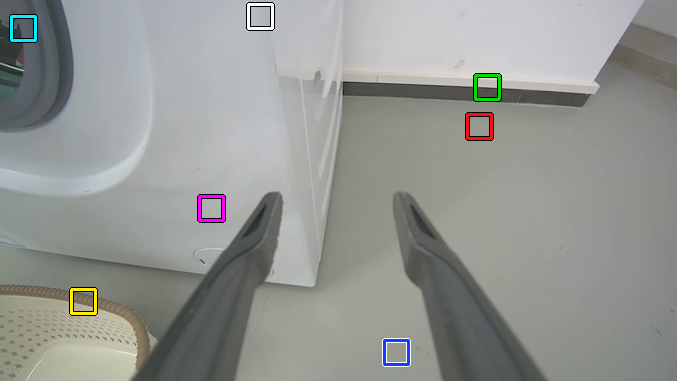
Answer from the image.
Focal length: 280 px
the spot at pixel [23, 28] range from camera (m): 0.172
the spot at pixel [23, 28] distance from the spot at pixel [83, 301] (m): 0.283
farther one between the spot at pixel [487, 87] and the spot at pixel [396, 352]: spot at pixel [487, 87]
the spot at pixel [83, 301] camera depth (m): 0.306
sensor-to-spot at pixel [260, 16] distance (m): 0.143
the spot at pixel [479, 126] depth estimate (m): 0.730
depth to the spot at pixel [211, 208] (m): 0.293
